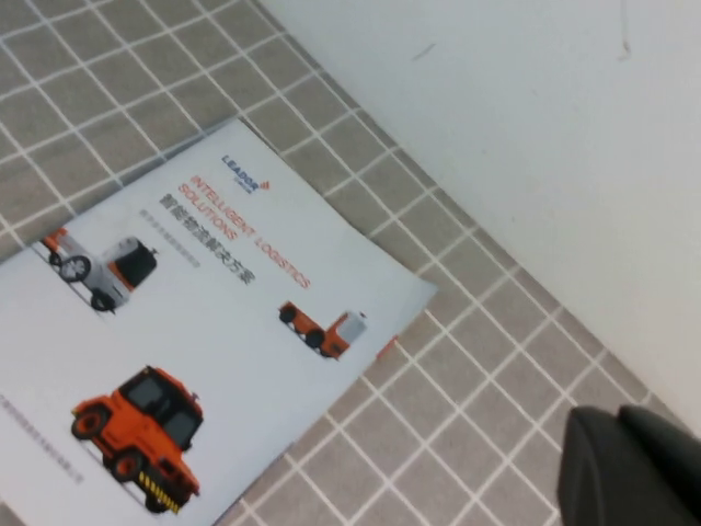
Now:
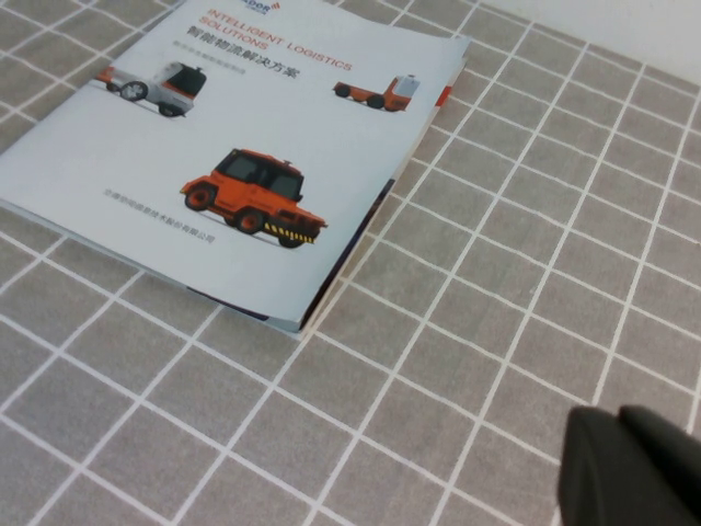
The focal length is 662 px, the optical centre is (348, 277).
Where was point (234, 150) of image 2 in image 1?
[147, 368]
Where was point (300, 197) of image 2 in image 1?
[189, 446]
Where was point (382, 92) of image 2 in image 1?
[326, 328]
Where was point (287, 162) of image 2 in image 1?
[194, 396]
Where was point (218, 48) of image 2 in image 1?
[184, 229]
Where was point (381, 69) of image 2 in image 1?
[337, 296]
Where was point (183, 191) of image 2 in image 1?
[75, 411]
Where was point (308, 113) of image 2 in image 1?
[241, 334]
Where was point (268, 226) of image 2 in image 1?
[143, 477]
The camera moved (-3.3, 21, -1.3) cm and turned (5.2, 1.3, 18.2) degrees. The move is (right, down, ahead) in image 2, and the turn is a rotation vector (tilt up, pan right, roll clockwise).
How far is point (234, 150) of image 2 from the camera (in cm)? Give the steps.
Match in image 1: (147, 368)
Lens distortion: small
Corrected for the turn = (147, 368) rotated by (-5.2, -1.3, -18.2) degrees = (176, 493)
Disparity in y = 493 − 150 = 343 px
Pixels from centre = 493 − 277 = 216 px
Depth = (focal length × move down − pixels from centre × move ahead) ÷ disparity = (662 × 21 − 216 × (-1.3)) ÷ 343 = (13902 − (-280.8)) ÷ 343 = 14182.8 ÷ 343 = 41.3 cm
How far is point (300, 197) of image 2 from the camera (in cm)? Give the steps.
Match in image 1: (189, 446)
Lens distortion: small
Corrected for the turn = (189, 446) rotated by (-5.2, -1.3, -18.2) degrees = (241, 557)
Disparity in y = 557 − 197 = 360 px
Pixels from centre = 557 − 277 = 280 px
Depth = (focal length × move down − pixels from centre × move ahead) ÷ disparity = (662 × 21 − 280 × (-1.3)) ÷ 360 = (13902 − (-364)) ÷ 360 = 14266 ÷ 360 = 39.6 cm
